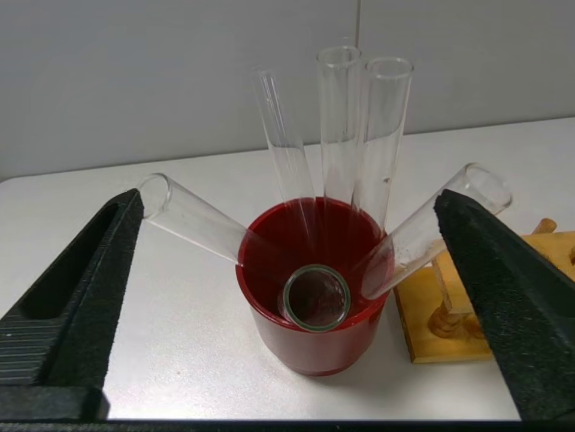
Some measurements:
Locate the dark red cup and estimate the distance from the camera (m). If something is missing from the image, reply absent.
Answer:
(309, 347), 0.201 metres
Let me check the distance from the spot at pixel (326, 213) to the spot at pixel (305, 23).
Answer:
0.165 metres.
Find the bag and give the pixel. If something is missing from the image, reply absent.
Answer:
absent
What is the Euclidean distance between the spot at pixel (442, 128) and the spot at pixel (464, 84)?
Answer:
0.049 metres.
